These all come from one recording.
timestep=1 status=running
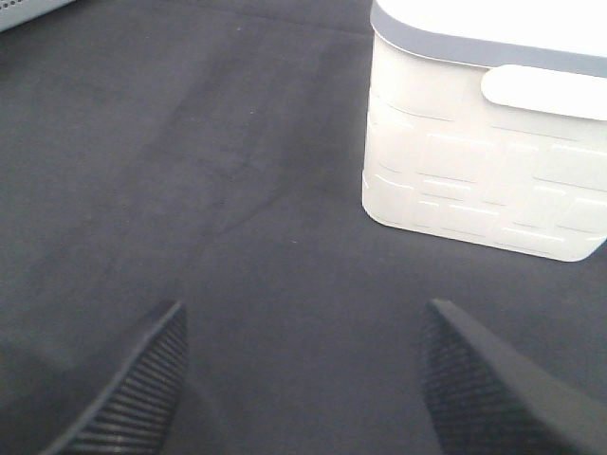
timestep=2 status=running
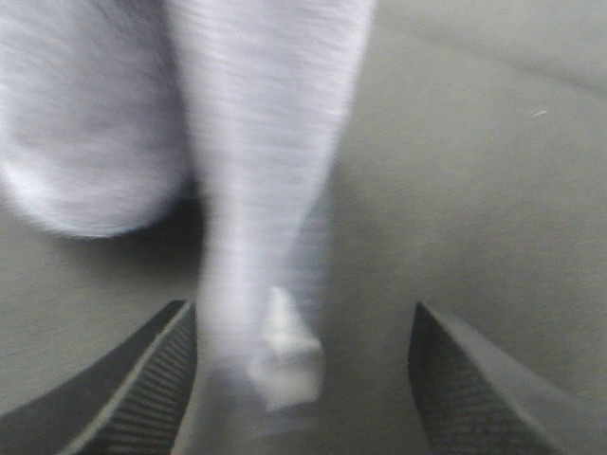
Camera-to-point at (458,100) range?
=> That's 9.8 in.
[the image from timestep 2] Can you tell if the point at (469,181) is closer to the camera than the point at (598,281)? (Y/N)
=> N
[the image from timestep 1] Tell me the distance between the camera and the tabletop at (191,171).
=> I'd say 19.0 in.
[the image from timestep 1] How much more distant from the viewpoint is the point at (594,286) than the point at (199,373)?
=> The point at (594,286) is farther by 2.6 in.
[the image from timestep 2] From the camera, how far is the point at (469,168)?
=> That's 8.4 in.
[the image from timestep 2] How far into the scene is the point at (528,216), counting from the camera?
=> 7.8 in, roughly.
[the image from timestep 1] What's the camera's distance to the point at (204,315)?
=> It's roughly 15.1 in from the lens.
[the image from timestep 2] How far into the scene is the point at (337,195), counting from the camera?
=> It's roughly 7.5 in from the lens.
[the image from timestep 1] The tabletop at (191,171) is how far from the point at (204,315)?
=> ~6.4 in
